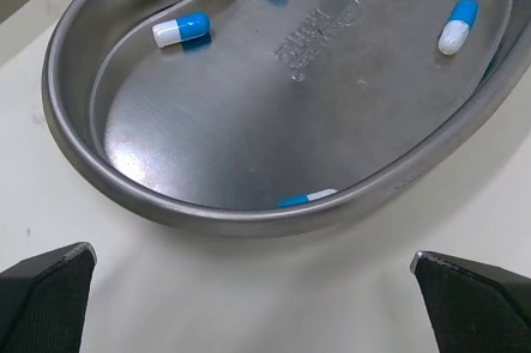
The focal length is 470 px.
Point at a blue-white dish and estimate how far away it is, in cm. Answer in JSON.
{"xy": [233, 119], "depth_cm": 14.9}
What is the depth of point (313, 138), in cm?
14.3
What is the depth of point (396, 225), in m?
0.130
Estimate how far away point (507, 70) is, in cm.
11.2
